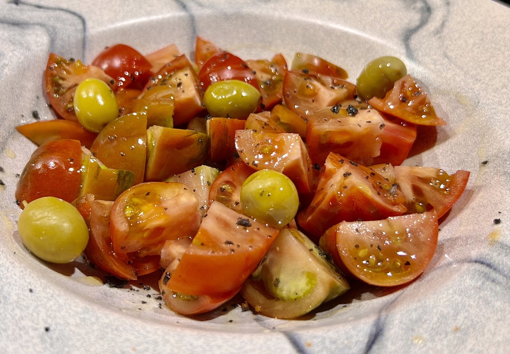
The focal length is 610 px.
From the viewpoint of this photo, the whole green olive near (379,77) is 25.3 centimeters away.
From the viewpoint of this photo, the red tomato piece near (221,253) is 18.7 centimeters away.
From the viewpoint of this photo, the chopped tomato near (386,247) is 20.2 centimeters away.
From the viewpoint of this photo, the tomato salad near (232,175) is 22.0 centimeters away.
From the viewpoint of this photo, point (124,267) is 20.7 centimeters away.
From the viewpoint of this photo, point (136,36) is 29.4 centimeters away.
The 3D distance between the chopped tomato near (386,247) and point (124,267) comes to 8.8 centimeters.
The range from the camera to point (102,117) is 23.8 centimeters.
